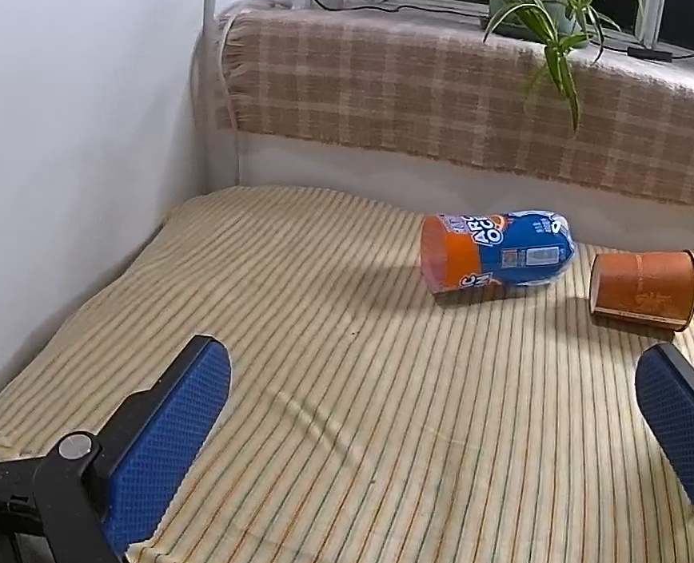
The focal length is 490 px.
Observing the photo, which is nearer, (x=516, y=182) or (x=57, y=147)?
(x=57, y=147)

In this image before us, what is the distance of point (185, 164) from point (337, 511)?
1.501 ft

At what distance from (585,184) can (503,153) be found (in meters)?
0.10

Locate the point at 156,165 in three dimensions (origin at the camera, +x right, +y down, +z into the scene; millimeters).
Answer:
(-218, -122, 515)

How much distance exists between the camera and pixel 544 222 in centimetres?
39.6

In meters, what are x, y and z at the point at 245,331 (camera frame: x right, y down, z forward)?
(-0.077, 0.038, 0.369)

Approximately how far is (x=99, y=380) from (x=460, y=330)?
0.28 metres

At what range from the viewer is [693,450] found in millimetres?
72

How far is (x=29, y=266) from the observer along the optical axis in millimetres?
363

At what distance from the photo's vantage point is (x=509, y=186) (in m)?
0.51

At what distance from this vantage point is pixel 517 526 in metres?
0.24

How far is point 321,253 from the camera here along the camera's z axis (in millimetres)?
466

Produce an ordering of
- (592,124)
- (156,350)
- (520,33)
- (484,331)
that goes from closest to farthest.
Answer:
(156,350) → (484,331) → (592,124) → (520,33)

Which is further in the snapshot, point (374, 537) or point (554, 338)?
point (554, 338)

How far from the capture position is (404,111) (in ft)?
1.64

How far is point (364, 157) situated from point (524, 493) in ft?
1.33

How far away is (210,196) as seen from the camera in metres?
0.58
